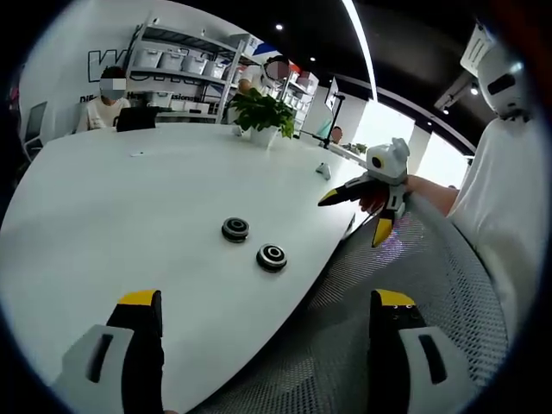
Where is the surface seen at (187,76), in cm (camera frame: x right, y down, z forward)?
(-103.5, -163.1, 160.8)

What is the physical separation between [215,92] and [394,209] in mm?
3212

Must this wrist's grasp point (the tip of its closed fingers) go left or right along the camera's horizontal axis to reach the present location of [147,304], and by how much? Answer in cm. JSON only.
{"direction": "left", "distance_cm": 7.5}

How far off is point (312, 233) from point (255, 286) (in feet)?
0.616

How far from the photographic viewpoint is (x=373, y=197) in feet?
1.089

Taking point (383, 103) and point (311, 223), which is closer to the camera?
point (311, 223)

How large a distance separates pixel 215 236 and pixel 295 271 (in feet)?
0.441

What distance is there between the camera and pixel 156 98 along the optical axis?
5.217 feet

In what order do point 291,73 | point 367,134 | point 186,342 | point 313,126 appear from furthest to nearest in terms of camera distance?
point 313,126, point 367,134, point 291,73, point 186,342

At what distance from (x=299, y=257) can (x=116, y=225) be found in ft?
1.009

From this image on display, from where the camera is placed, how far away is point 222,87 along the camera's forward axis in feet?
8.279

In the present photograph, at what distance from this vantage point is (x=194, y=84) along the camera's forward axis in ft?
7.235

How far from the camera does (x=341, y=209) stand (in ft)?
1.734

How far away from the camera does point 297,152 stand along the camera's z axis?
1123 mm

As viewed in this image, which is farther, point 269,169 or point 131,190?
point 269,169

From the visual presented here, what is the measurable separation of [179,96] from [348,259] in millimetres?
3055

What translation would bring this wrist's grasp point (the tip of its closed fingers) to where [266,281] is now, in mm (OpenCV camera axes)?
(-11, 38, 116)

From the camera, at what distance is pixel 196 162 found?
503 millimetres

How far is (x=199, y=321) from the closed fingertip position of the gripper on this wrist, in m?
0.107

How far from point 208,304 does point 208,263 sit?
0.061 meters

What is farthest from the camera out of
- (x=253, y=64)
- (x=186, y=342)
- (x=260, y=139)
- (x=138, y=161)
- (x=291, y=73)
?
(x=291, y=73)

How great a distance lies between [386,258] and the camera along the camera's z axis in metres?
0.235

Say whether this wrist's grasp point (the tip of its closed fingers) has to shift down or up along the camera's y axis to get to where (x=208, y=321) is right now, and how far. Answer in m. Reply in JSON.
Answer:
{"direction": "down", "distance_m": 0.060}

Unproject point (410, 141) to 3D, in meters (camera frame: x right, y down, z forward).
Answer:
(4.239, -2.100, 4.086)

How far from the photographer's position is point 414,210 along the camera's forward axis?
25.5cm

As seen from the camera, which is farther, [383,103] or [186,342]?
[383,103]

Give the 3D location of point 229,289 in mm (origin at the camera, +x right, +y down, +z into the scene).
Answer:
(-52, 97, 203)
